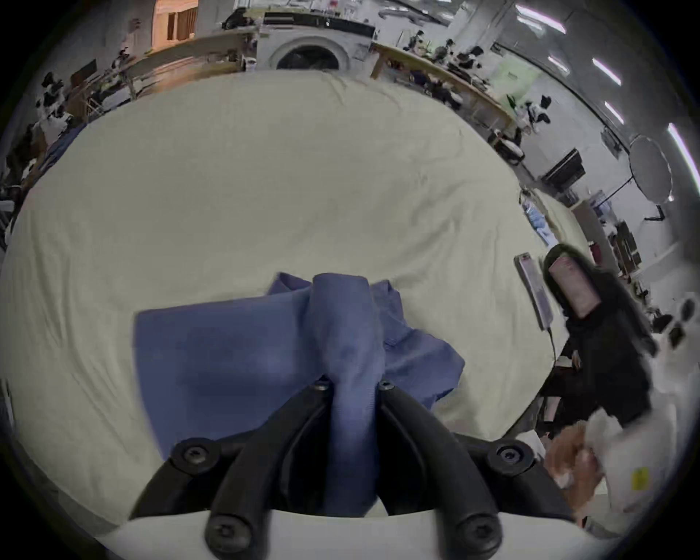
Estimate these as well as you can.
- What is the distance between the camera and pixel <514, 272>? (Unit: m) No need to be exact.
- approx. 0.32 m
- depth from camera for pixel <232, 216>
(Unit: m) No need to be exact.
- approx. 0.19 m
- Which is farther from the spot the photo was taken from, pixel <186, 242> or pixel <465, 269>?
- pixel <465, 269>
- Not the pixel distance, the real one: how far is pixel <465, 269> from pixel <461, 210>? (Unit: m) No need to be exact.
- approx. 0.12 m
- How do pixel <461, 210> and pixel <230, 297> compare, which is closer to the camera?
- pixel <230, 297>
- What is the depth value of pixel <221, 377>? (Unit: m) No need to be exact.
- approx. 0.10 m
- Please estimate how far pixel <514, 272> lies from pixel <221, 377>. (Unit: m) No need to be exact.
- approx. 0.45 m
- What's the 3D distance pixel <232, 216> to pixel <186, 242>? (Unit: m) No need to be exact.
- approx. 0.06 m
